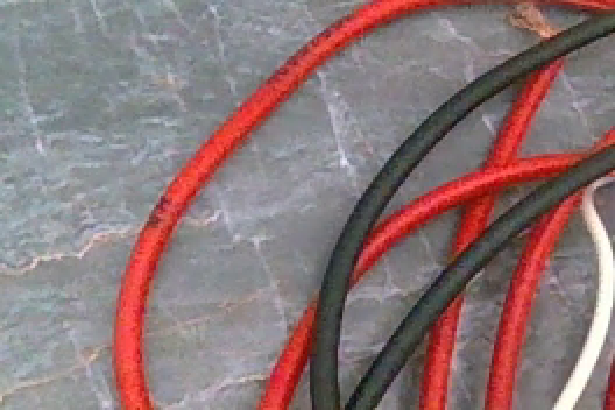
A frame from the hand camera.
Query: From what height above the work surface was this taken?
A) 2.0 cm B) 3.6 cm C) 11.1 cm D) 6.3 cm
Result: C
